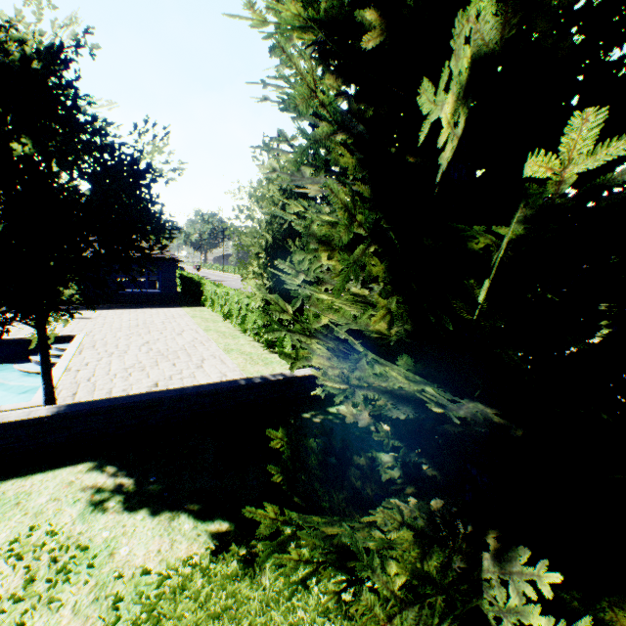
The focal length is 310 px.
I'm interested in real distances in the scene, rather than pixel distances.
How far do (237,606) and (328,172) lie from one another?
4585 mm

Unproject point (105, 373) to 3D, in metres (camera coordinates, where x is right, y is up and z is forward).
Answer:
(-6.31, -1.83, 9.50)

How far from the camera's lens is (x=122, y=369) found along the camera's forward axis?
9891 millimetres

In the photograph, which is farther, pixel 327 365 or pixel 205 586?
pixel 205 586

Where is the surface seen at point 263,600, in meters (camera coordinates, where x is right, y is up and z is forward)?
(-0.52, -3.03, 3.30)

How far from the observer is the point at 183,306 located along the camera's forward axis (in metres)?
23.2

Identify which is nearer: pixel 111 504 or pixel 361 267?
pixel 361 267

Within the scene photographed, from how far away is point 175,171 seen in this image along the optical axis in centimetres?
629

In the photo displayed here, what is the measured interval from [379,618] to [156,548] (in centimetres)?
356

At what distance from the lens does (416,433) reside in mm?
3127

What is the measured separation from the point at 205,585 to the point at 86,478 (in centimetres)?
298

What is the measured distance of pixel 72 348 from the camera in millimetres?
11656

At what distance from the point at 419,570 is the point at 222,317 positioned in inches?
739

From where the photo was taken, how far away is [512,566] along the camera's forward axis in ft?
6.28

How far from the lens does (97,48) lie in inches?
239

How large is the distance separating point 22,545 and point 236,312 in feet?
40.0

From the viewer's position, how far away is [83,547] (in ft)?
12.5

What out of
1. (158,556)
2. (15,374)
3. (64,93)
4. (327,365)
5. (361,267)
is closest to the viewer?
(327,365)

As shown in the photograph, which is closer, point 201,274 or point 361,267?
point 361,267

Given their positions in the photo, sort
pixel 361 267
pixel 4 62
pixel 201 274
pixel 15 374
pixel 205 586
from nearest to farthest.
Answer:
pixel 361 267 < pixel 205 586 < pixel 4 62 < pixel 15 374 < pixel 201 274

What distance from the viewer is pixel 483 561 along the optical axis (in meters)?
2.08

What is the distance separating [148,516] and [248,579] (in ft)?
5.87

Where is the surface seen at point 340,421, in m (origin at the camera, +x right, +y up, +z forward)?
(0.64, -2.49, 7.22)
